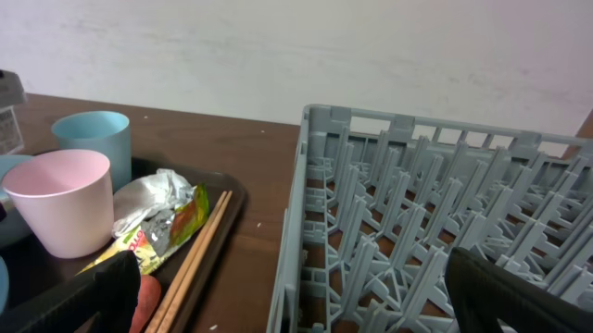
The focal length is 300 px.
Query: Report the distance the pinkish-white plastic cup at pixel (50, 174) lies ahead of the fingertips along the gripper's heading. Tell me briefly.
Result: 18.0 centimetres forward.
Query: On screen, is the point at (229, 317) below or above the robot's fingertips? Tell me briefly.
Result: The point at (229, 317) appears below the robot's fingertips in the camera image.
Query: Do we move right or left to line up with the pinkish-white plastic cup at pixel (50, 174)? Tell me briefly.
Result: Looks like left.
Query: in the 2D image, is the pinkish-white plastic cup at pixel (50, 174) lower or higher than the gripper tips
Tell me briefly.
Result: In the 2D image, the pinkish-white plastic cup at pixel (50, 174) appears higher than the gripper tips.
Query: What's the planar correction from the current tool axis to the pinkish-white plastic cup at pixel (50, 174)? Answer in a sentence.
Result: Shift 23.2 centimetres left and 5.4 centimetres down.
